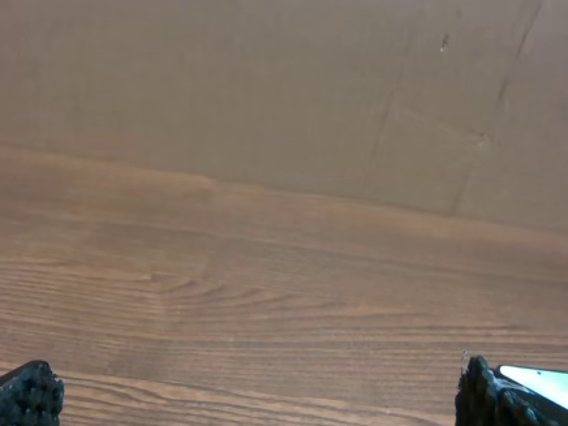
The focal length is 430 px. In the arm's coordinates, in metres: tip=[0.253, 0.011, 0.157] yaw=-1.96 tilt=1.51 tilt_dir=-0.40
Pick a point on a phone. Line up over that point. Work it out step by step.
Phone: at (559, 386)
Going straight down, the gripper lands: below the image
Gap right in the image: about 0.277 m
Gap up in the image: about 0.173 m
Image right, in the arm's axes = (cos(yaw), sin(yaw)) = (cos(-1.96), sin(-1.96)) = (-0.379, -0.925)
Image up, in the arm's axes = (-sin(yaw), cos(yaw)) = (0.925, -0.379)
Move = gap right * image right + gap up * image up = 0.277 * (-0.379, -0.925) + 0.173 * (0.925, -0.379) = (0.055, -0.322) m
New position = tip + move = (0.253, 0.011) + (0.055, -0.322) = (0.308, -0.311) m
Distance to move = sqrt(0.055^2 + (-0.322)^2) = 0.327 m
Lined up before the move (within 0.02 m)? 0.327 >= 0.02, so no
